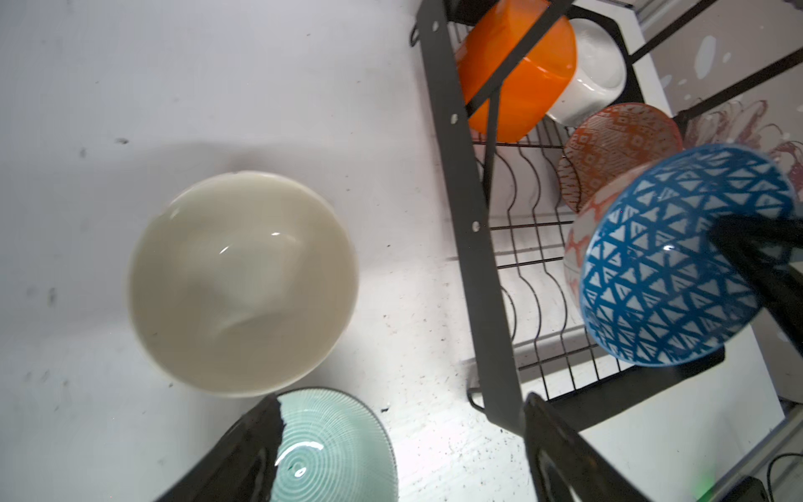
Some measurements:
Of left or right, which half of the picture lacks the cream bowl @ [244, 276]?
right

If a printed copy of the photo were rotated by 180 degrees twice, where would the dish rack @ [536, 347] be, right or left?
right

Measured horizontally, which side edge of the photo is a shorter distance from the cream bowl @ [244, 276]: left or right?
left

